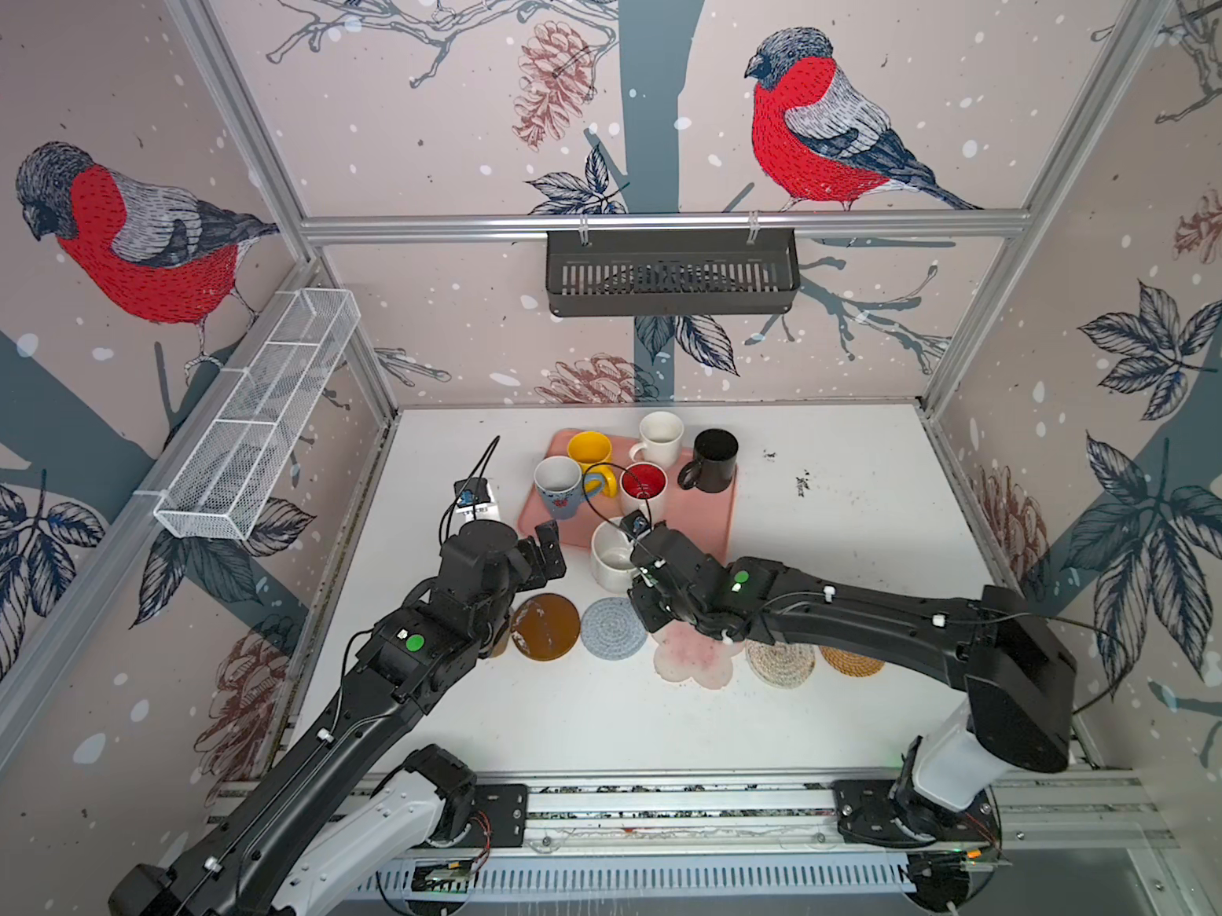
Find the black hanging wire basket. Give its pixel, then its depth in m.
(590, 274), 0.963 m
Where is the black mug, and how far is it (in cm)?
(712, 467), 104.3 cm
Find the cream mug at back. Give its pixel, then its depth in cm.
(661, 432), 109.7 cm
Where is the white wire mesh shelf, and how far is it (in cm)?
(221, 489), 70.9 cm
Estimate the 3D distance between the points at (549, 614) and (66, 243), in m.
0.737
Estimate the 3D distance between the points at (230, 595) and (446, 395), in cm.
58.0
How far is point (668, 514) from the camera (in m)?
1.042
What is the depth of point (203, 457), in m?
0.699
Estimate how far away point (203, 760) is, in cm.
74.9
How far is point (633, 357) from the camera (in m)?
1.202
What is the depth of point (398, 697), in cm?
48.1
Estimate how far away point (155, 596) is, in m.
0.682
